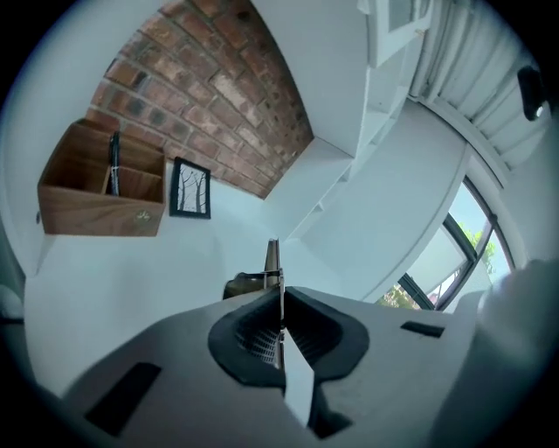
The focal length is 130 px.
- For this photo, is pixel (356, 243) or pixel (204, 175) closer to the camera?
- Pixel (204, 175)
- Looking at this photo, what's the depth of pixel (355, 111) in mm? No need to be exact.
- Around 279 mm
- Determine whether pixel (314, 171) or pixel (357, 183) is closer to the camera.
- Pixel (314, 171)
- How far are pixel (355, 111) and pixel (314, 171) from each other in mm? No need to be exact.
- Around 318 mm
